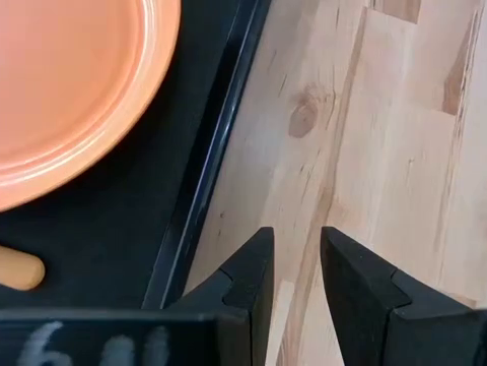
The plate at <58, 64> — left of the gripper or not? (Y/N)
Y
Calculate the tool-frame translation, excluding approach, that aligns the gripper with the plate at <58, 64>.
left 14.6 cm and up 5.7 cm
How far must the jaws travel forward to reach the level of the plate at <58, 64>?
roughly 12.4 cm
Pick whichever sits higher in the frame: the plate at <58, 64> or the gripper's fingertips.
the plate at <58, 64>
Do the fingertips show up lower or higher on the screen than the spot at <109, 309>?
higher
